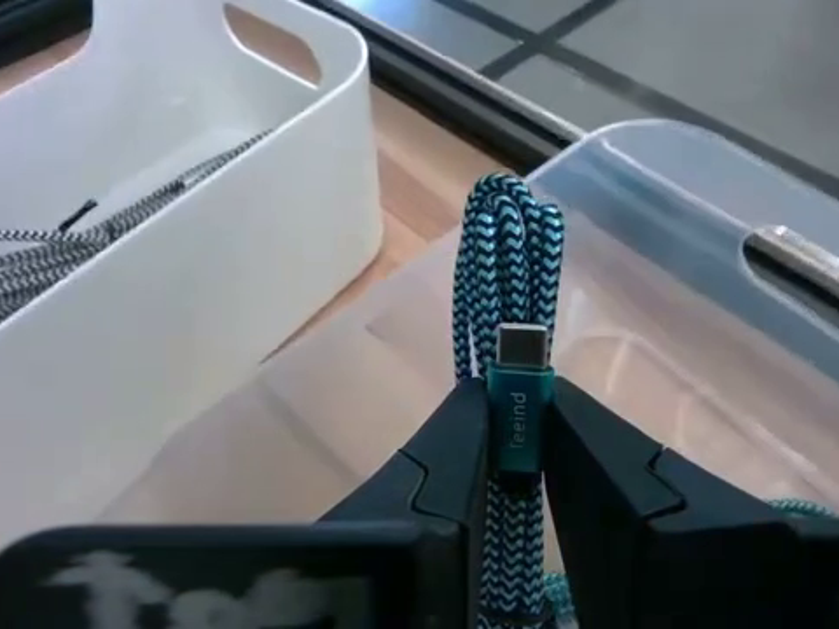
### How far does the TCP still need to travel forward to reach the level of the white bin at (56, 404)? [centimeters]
2.6 centimeters

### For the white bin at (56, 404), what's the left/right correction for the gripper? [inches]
left by 4.4 inches

